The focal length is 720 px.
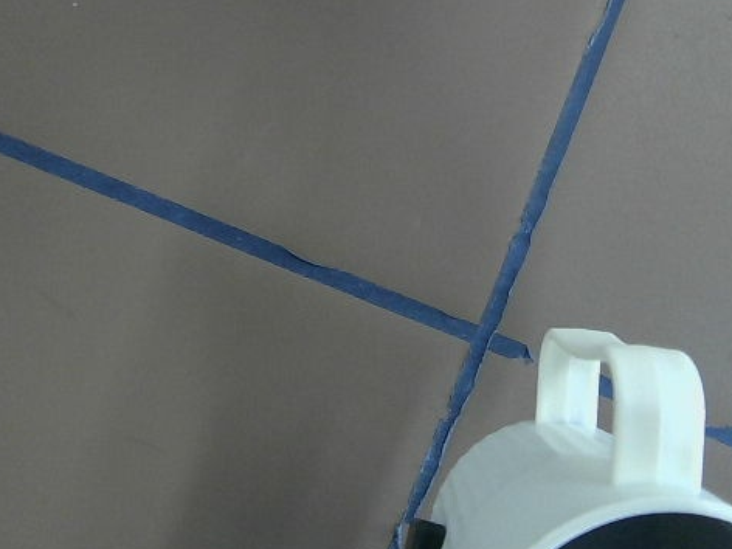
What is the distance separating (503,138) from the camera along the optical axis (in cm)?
36.6

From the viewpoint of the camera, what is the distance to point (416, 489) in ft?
1.225

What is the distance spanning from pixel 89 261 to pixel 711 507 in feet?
0.995

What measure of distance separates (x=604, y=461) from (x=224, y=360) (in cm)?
23.0

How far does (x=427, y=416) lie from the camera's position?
1.220ft

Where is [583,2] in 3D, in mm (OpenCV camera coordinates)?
(112, -140, 363)

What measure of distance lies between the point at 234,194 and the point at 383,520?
0.601ft

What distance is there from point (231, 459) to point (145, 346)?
0.072 metres

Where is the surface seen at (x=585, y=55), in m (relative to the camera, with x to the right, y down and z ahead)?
(0.113, -0.113, 0.364)

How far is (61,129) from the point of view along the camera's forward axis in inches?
14.46

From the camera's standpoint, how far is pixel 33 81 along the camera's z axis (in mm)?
366

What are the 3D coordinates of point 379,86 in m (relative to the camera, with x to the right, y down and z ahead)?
(0.007, -0.096, 0.365)

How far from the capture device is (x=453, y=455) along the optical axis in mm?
373

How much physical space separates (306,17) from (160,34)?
0.073m

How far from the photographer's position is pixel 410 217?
36.8 centimetres

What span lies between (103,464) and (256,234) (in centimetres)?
13.9

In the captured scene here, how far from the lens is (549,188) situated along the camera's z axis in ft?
1.204

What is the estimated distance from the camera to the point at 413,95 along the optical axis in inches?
14.38
